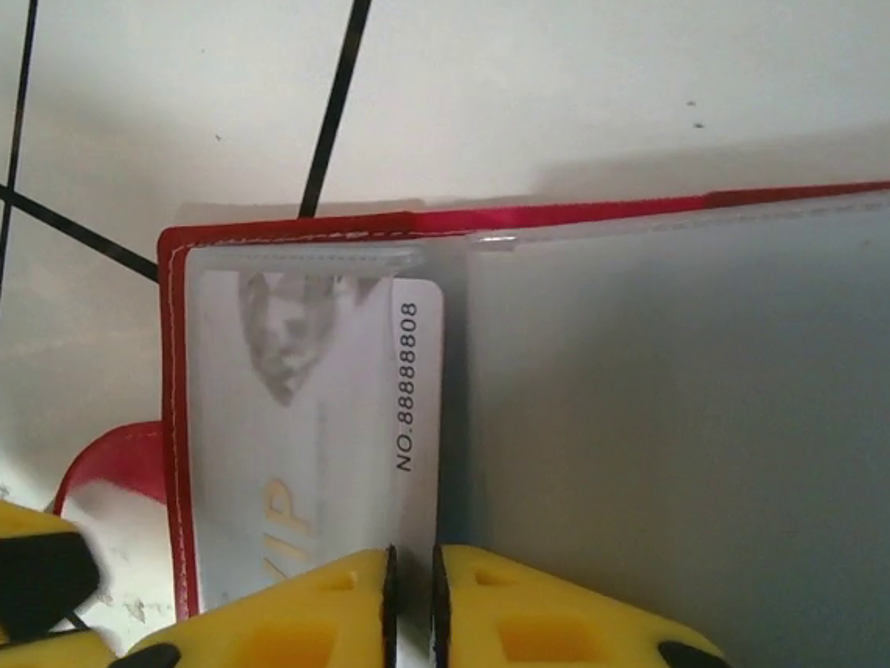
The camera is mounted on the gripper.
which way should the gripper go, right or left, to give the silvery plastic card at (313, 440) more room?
right
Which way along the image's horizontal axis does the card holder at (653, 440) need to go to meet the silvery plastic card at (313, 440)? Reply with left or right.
left
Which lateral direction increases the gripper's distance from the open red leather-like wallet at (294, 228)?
right
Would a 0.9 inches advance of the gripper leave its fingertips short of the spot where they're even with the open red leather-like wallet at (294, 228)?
yes
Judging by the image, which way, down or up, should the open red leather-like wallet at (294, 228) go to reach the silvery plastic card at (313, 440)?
down
